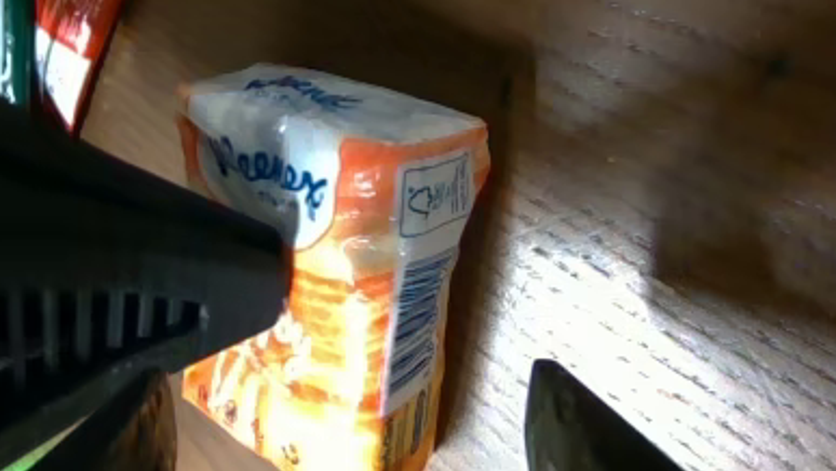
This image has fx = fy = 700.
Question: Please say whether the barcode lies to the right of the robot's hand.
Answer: Yes.

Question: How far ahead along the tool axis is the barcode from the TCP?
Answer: Roughly 0.8 in.

